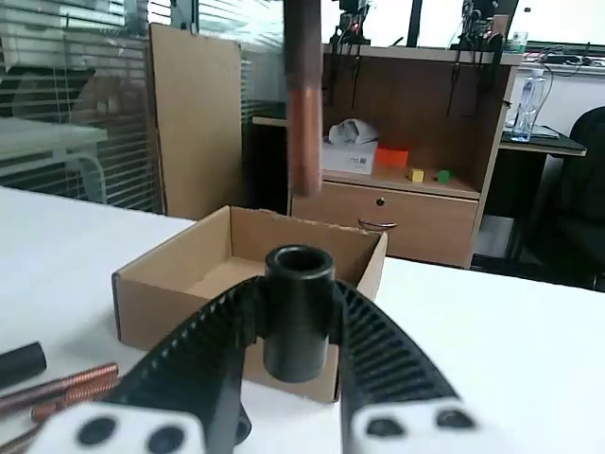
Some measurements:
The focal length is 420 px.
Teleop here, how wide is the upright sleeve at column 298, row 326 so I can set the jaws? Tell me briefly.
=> Probably around 1.9 cm.
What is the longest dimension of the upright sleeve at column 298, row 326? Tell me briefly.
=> I'd put the upright sleeve at column 298, row 326 at 4.2 cm.
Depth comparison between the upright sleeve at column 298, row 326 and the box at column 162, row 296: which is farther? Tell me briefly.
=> The box is further away.
